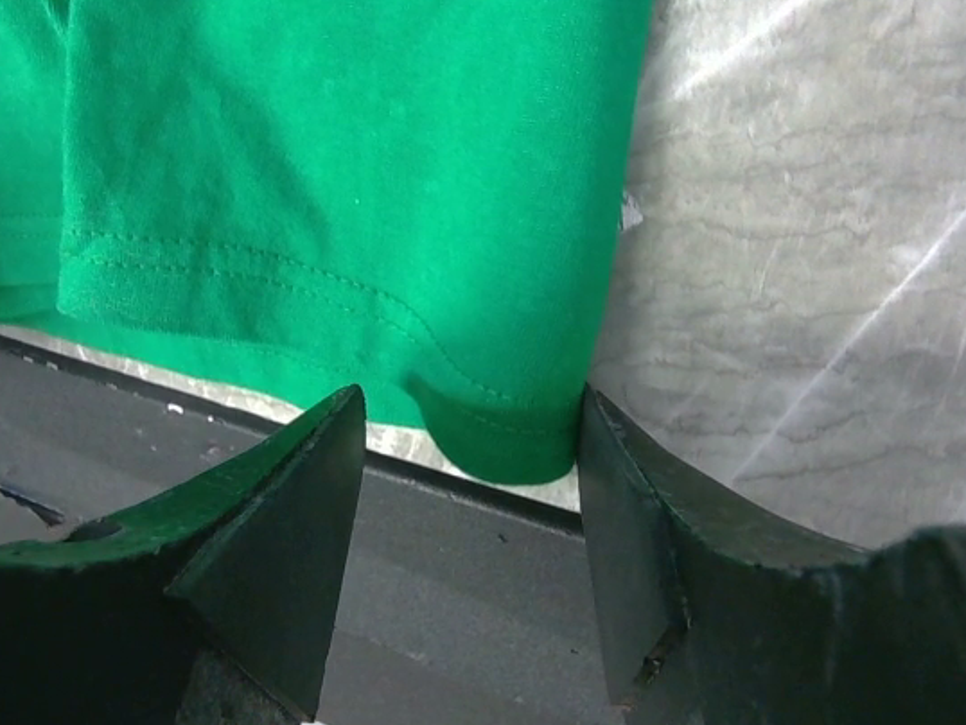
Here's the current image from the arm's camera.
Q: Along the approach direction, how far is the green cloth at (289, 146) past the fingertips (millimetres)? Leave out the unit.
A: 39
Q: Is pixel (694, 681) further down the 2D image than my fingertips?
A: yes
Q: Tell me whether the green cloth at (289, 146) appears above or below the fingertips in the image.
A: above
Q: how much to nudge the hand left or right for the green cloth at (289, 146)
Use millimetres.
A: left 37
